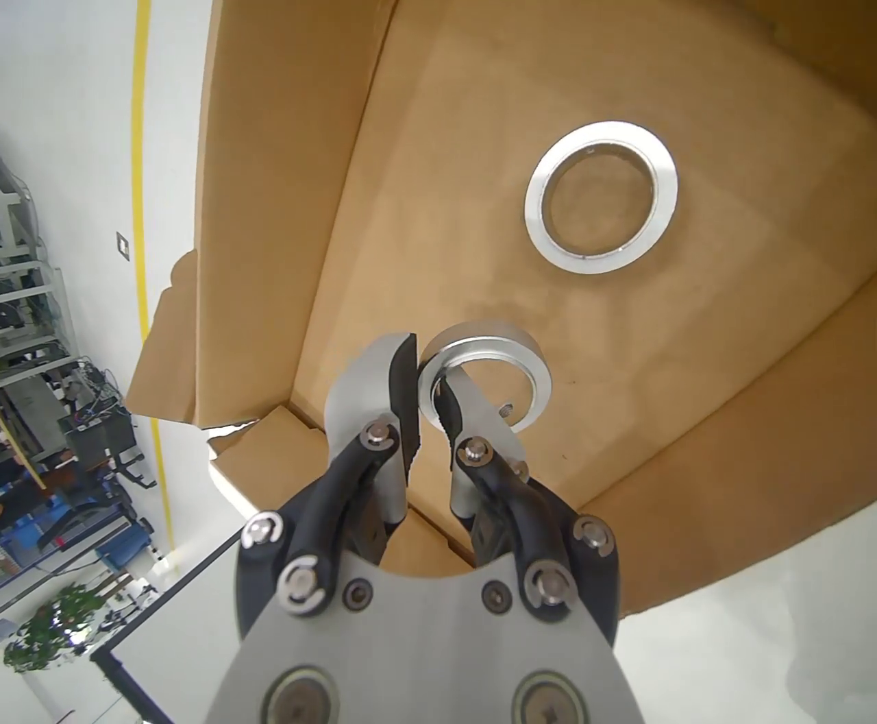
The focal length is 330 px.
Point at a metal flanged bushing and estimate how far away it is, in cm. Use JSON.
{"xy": [622, 136], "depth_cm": 10.1}
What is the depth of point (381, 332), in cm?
19.3
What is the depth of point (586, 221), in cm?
12.3
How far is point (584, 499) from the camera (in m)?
0.169
